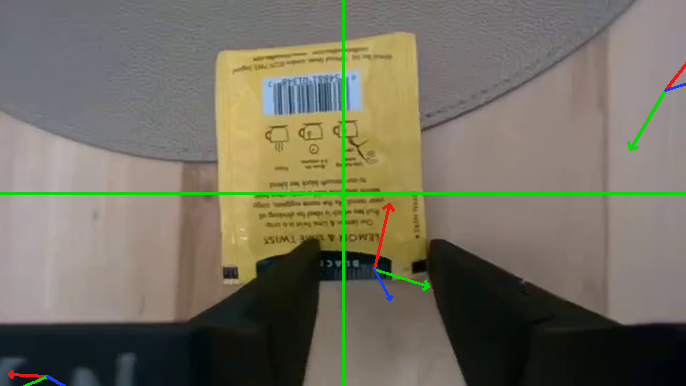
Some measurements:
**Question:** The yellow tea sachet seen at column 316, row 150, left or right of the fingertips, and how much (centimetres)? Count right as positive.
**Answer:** -1.9

